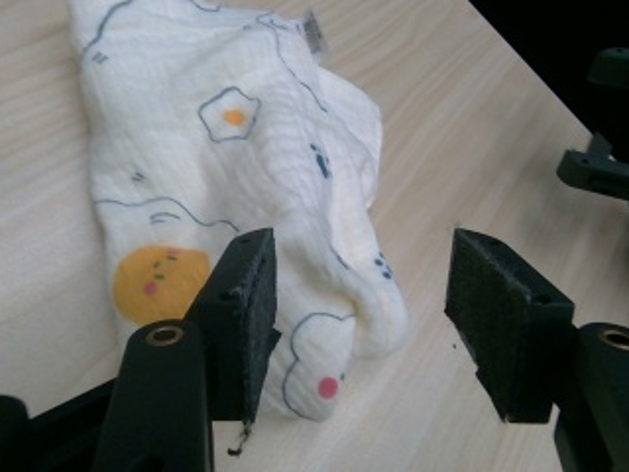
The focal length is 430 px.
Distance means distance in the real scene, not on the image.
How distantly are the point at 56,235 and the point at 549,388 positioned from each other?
167 millimetres

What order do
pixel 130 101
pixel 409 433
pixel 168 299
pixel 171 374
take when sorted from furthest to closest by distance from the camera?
1. pixel 409 433
2. pixel 130 101
3. pixel 168 299
4. pixel 171 374

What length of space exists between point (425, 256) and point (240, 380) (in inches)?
7.04

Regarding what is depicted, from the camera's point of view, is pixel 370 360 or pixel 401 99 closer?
pixel 370 360

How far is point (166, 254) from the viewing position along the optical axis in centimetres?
15.6

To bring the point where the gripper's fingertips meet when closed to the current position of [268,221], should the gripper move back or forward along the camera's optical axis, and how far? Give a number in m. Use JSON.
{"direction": "forward", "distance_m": 0.040}

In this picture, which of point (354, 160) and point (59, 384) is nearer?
point (59, 384)

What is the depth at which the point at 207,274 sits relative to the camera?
0.500 feet

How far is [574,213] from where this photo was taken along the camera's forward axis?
31.5cm

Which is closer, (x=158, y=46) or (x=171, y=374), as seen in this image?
(x=171, y=374)

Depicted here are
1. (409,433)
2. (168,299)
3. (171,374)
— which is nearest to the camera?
(171,374)

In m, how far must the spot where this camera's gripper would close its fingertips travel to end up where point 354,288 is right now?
0.04

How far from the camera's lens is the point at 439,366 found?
0.21 metres

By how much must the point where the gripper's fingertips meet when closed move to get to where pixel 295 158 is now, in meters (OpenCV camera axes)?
(-0.020, -0.038, 0.053)

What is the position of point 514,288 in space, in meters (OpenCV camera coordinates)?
(0.035, 0.009, 0.075)

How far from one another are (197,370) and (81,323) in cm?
11.7

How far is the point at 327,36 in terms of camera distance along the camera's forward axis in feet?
0.90

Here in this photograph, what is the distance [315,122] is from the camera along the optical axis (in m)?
0.20

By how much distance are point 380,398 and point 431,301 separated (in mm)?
61

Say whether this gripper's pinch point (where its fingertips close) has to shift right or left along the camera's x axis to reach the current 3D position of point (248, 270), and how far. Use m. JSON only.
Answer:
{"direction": "left", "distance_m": 0.026}

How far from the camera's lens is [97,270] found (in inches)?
6.47

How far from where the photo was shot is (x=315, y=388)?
151 mm

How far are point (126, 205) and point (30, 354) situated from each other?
6.0cm

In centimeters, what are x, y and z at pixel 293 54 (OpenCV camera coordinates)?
(-1.0, -8.9, 20.9)

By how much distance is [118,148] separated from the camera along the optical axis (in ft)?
0.55

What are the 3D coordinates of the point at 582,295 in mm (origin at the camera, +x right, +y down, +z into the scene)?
(182, 41, 283)

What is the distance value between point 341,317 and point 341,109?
0.13 meters
